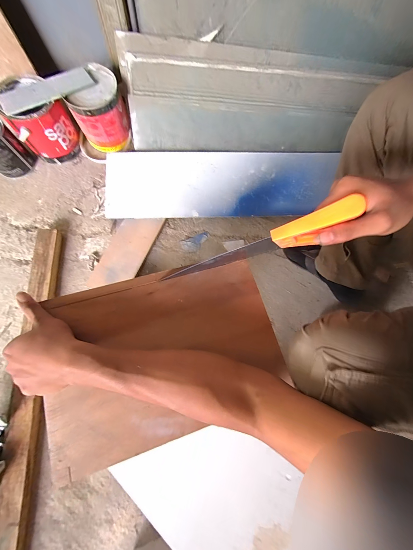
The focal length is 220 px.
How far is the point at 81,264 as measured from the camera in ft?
2.062

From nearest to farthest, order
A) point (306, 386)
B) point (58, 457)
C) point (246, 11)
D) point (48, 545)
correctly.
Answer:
point (306, 386), point (58, 457), point (48, 545), point (246, 11)

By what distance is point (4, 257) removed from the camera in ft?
2.028

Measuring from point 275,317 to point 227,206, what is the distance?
37.3cm

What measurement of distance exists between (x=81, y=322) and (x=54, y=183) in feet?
1.942

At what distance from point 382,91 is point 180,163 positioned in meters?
0.501

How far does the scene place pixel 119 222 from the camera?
2.164ft

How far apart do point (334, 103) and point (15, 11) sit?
912 millimetres

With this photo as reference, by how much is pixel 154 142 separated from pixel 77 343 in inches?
26.45

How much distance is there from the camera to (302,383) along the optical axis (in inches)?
10.25

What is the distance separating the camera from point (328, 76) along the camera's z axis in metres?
0.646

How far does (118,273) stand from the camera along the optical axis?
24.05 inches

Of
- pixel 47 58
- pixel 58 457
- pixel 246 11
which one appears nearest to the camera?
pixel 58 457

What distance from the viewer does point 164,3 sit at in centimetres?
53.2

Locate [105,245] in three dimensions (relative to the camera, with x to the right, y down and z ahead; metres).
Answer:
(-0.301, -0.088, 0.648)

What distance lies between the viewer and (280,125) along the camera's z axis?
27.91 inches

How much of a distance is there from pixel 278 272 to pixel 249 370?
444mm

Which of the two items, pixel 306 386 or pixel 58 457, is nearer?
pixel 306 386

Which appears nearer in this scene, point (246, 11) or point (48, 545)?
point (48, 545)

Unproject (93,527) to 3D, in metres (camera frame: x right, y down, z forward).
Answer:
(-0.252, 0.565, 0.481)

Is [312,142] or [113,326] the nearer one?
[113,326]

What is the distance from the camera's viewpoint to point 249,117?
27.06 inches

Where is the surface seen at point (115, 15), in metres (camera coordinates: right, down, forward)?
(-0.229, -0.654, 0.548)
